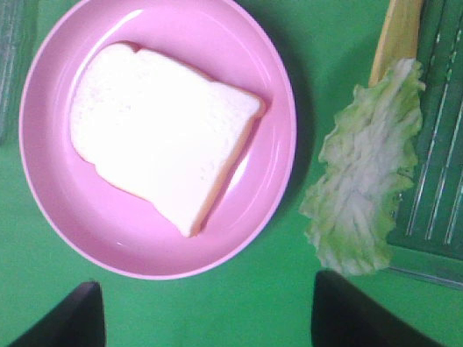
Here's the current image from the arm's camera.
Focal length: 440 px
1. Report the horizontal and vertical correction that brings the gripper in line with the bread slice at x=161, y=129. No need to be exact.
1in to the left and 0in up in the gripper frame.
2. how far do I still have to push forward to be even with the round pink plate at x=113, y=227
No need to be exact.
Estimated 8in.
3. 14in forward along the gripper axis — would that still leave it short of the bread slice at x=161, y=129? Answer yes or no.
no
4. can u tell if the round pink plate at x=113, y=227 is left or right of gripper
Easy: left.
